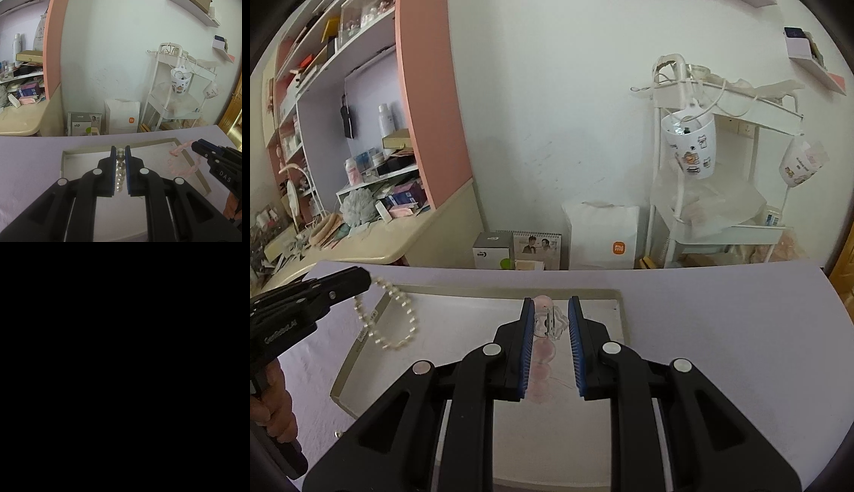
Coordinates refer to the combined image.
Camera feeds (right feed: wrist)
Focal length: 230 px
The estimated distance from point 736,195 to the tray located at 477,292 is 0.50m.
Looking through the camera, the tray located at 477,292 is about 0.26m away.
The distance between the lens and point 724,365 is 0.16m.
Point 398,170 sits 0.52m from the camera.
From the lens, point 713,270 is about 0.26m away.
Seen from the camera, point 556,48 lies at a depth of 0.48m.
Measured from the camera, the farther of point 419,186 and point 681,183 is point 419,186.
